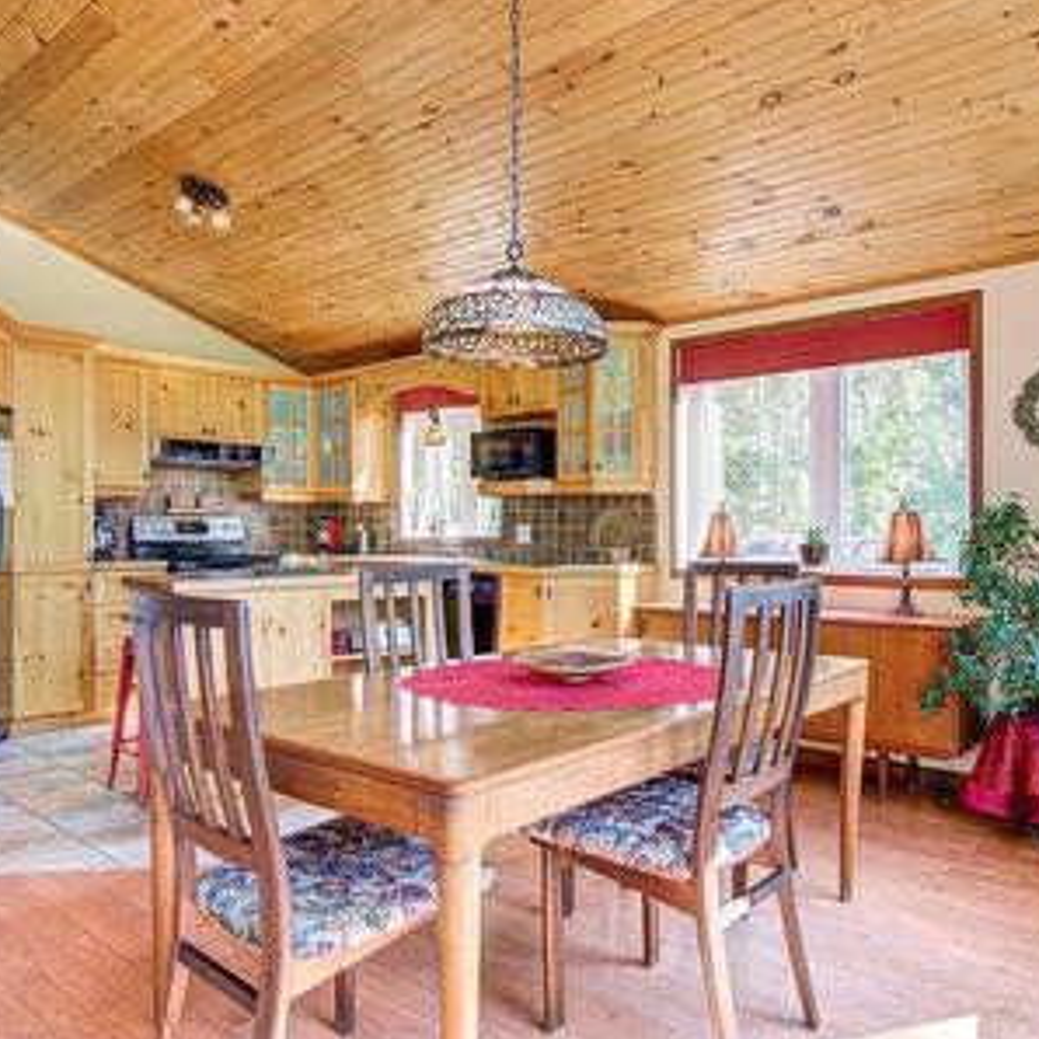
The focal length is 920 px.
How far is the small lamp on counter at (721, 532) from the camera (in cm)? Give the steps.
Opposite edges: (724, 504), (712, 560)
Actual size ≈ 26.8 cm
Apparent size = √((724 - 712)² + (560 - 504)²) = 57 px
Depth = focal length × actual size / apparent size = 920 × 26.8 / 57 = 432.6 cm
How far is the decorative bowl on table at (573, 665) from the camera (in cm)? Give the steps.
Opposite edges: (512, 658), (634, 658)
Actual size ≈ 32.6 cm
Apparent size = 634 - 512 = 122 px
Depth = focal length × actual size / apparent size = 920 × 32.6 / 122 = 245.8 cm
